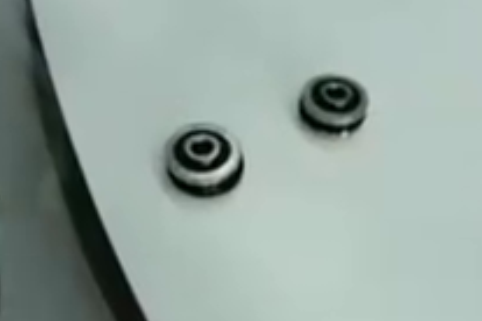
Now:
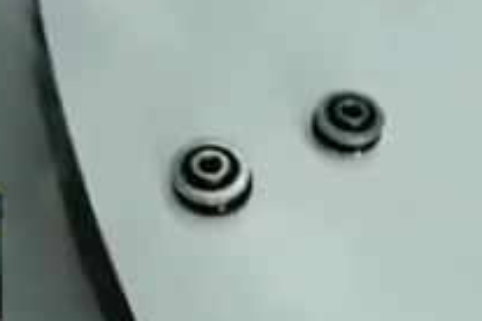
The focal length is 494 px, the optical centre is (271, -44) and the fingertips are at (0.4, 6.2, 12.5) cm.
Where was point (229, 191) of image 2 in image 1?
[221, 172]
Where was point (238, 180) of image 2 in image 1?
[229, 161]
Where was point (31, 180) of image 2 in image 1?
[28, 179]
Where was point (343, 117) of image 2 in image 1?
[328, 99]
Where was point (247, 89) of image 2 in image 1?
[236, 78]
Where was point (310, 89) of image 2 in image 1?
[296, 75]
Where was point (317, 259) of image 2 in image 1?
[309, 236]
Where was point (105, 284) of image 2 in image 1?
[106, 267]
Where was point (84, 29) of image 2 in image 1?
[76, 26]
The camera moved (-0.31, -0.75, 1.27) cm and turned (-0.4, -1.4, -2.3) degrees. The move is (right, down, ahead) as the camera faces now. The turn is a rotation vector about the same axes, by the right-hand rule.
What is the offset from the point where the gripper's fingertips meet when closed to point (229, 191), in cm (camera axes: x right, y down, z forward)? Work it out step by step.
In image 1: (221, 172)
Lens distortion: too large to triangulate
Estimated depth ≈ 22.7 cm
Right of the camera ≈ -2.1 cm
Down from the camera ≈ 11.8 cm
From the fingertips = (right, down, depth) - fingertips = (-2.1, 11.8, 22.7) - (0.4, 6.2, 12.5) = (-2.5, 5.6, 10.2) cm
Is that point where the fingertips would close? no
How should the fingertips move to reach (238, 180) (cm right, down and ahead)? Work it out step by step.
In image 1: (229, 161)
Lens distortion: too large to triangulate
Estimated depth ≈ 23.4 cm
Right of the camera ≈ -1.7 cm
Down from the camera ≈ 11.5 cm
From the fingertips = (right, down, depth) - fingertips = (-1.7, 11.5, 23.4) - (0.4, 6.2, 12.5) = (-2.1, 5.3, 10.9) cm
Is that point where the fingertips would close? no
